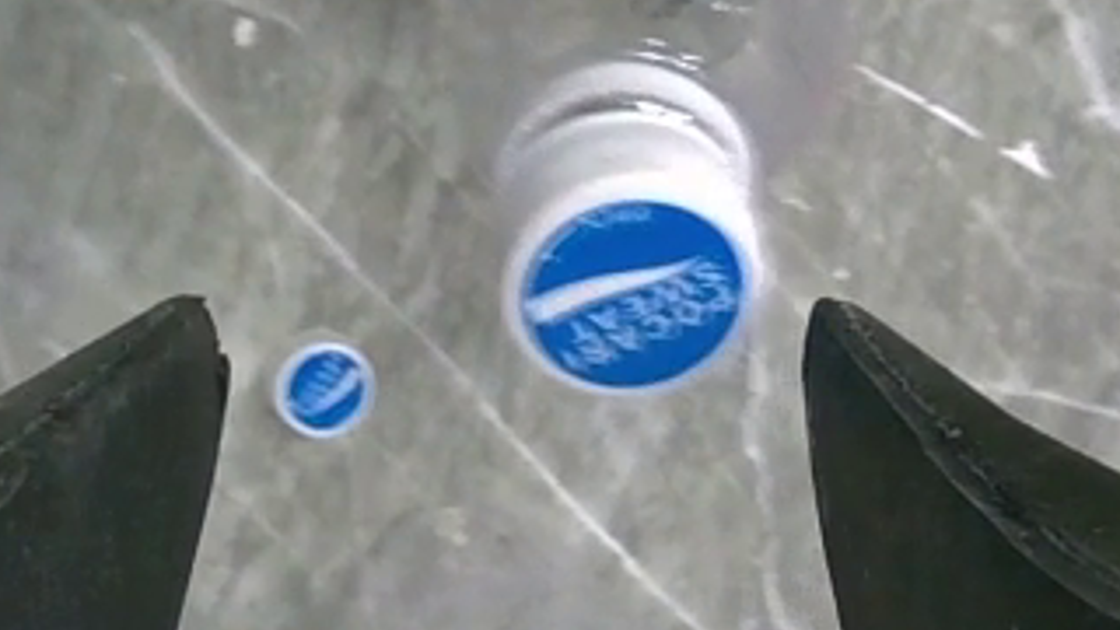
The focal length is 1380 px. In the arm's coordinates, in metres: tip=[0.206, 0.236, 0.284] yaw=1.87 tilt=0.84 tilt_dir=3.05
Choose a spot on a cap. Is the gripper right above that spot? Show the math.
Cap: pixel (624, 173)
Going straight down, the gripper lands at: (497, 329)
Error right in the picture ≈ 0.012 m
Error up in the picture ≈ 0.017 m
Picture right, in the arm's axes = (cos(yaw), sin(yaw)) = (cos(1.87), sin(1.87)) = (-0.295, 0.956)
Picture up, in the arm's axes = (-sin(yaw), cos(yaw)) = (-0.956, -0.295)
Move = error right × picture right + error up × picture up = 0.012 × (-0.295, 0.956) + 0.017 × (-0.956, -0.295) = (-0.020, 0.006) m
Target = tip + move = (0.206, 0.236) + (-0.020, 0.006) = (0.186, 0.242) m
Length of the move = √((-0.020)² + 0.006²) = 0.021 m
Lined up (within 0.02 m)? 0.021 ≥ 0.02, so no
